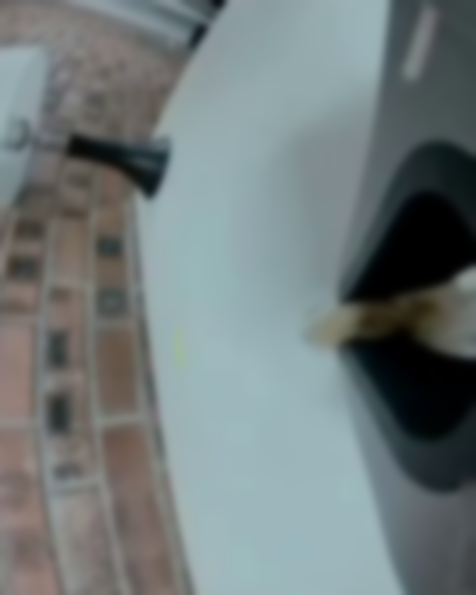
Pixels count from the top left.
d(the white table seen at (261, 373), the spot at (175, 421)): 14.3 centimeters.
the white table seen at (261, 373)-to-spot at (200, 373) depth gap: 5.6 centimeters.
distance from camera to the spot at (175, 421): 25.0 centimeters.
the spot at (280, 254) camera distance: 16.6 centimeters.
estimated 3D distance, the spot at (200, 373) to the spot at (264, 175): 16.9 centimeters.
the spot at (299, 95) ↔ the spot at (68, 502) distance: 40.3 centimeters.
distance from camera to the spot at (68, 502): 17.7 centimeters.
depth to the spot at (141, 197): 42.1 centimeters.
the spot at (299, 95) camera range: 16.3 centimeters.
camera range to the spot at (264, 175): 18.5 centimeters.
